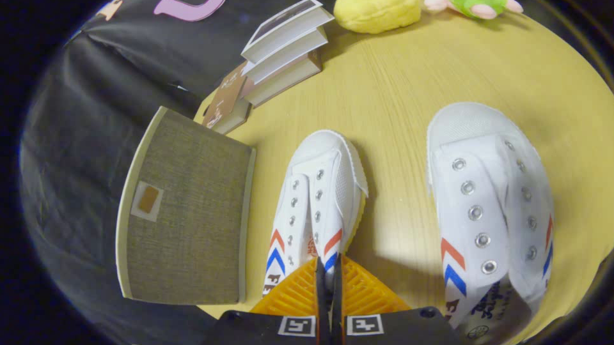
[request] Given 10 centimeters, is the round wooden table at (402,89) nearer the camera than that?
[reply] No
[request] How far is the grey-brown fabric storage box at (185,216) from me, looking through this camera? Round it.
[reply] Around 22 centimeters
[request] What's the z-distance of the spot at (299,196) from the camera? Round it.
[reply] Around 18 centimeters
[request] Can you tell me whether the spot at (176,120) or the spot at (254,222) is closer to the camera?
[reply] The spot at (176,120)
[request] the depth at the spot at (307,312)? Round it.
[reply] Around 8 centimeters
